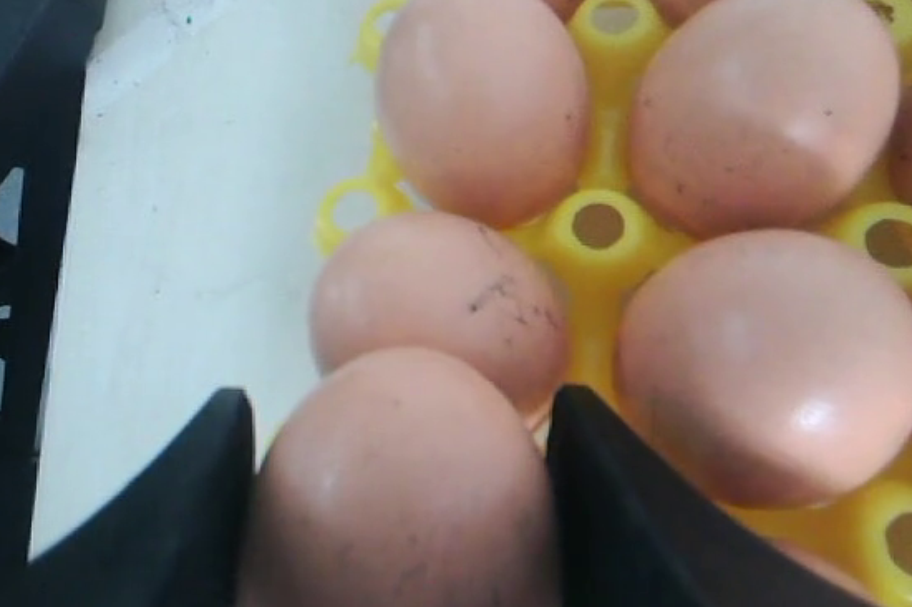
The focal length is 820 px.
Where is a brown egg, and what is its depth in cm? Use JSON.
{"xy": [400, 543], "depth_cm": 8.6}
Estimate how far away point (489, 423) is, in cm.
9.5
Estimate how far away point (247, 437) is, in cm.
10.9
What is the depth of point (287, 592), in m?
0.088
